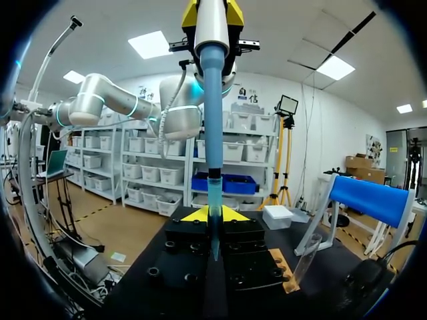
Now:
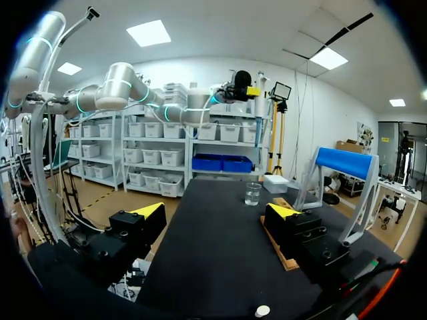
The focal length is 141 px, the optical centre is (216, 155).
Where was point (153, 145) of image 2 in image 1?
[152, 161]
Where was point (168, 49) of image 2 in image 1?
[171, 62]
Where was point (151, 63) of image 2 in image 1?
[154, 76]
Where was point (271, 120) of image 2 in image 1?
[277, 137]
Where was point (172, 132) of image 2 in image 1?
[172, 149]
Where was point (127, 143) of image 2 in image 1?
[127, 157]
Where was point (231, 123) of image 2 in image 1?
[234, 141]
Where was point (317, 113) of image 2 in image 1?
[325, 128]
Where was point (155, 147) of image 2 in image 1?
[155, 164]
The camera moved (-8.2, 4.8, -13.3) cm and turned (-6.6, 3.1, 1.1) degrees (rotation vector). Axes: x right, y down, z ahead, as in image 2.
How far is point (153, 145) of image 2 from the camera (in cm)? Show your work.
Match in image 1: (152, 161)
Lens distortion: too large to triangulate
Depth ≈ 244.1 cm
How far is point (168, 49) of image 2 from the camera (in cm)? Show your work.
Match in image 1: (171, 62)
Lens distortion: too large to triangulate
Depth ≈ 196.7 cm
